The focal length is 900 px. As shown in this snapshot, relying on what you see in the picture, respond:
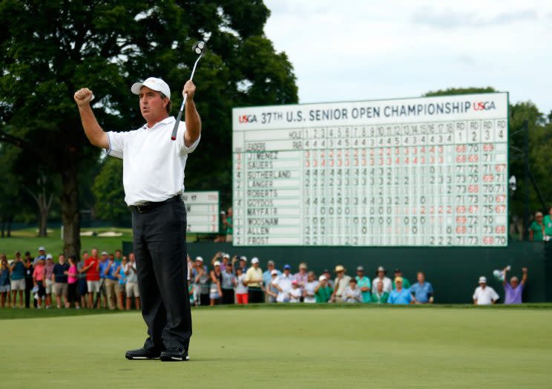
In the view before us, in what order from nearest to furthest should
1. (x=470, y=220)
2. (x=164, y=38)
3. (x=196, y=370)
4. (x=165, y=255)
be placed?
(x=196, y=370) → (x=165, y=255) → (x=470, y=220) → (x=164, y=38)

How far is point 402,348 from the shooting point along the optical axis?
9.48 metres

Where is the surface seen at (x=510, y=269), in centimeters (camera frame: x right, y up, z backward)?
(628, -199, -2419)

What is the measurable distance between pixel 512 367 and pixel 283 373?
1948 millimetres

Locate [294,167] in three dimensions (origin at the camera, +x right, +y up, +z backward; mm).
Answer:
(517, 770, -25734)

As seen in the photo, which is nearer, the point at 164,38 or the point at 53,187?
the point at 164,38

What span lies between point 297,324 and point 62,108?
18365 mm

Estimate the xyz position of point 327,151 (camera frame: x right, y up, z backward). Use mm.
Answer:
(1438, 1190, -25234)

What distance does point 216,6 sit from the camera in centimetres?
3762

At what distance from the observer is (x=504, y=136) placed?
23.1 meters

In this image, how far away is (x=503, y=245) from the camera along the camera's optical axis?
2344 centimetres

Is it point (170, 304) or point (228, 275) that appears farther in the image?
point (228, 275)

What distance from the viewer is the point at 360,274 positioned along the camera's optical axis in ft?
75.4

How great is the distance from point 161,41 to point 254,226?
9.96 m

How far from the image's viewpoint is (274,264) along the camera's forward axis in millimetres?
26094

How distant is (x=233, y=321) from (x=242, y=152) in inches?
534

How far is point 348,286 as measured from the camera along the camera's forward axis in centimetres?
2261

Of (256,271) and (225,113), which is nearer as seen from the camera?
(256,271)

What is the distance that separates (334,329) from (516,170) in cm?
5475

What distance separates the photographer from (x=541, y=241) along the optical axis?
24.2 metres

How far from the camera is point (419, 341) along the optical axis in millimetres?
11094

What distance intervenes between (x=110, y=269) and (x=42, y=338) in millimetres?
17569

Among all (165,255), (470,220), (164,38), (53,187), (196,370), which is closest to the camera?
(196,370)
